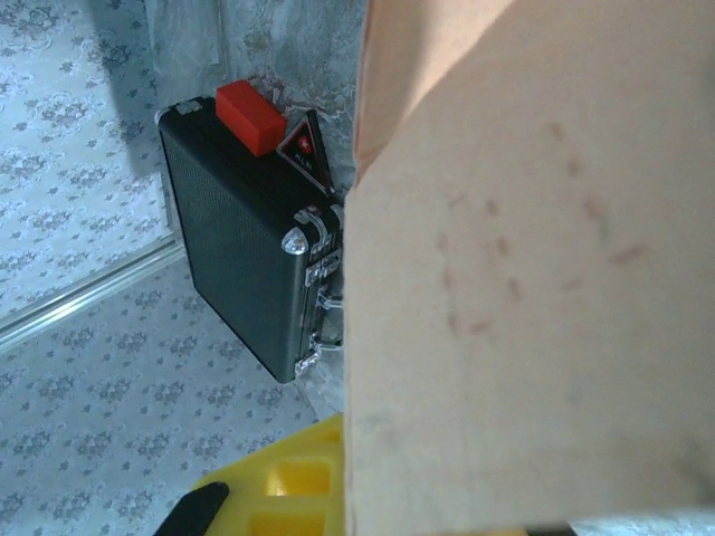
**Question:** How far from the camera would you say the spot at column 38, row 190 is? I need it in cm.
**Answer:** That's 56.8 cm.

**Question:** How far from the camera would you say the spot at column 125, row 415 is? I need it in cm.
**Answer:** That's 72.0 cm.

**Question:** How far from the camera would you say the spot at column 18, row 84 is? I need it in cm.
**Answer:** That's 45.3 cm.

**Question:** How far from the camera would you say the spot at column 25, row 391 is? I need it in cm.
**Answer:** That's 69.7 cm.

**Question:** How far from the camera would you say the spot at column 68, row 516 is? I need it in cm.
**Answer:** That's 63.9 cm.

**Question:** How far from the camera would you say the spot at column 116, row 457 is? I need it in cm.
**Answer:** That's 68.9 cm.

